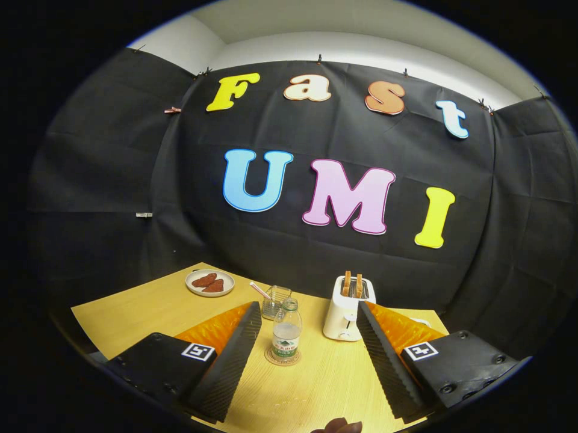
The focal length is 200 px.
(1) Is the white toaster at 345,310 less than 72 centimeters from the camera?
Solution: yes
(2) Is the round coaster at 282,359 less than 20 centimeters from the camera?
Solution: no
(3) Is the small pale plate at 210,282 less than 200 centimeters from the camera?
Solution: yes
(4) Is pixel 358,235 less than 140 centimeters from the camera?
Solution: yes
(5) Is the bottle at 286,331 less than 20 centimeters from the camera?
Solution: no
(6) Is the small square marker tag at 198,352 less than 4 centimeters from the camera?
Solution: no
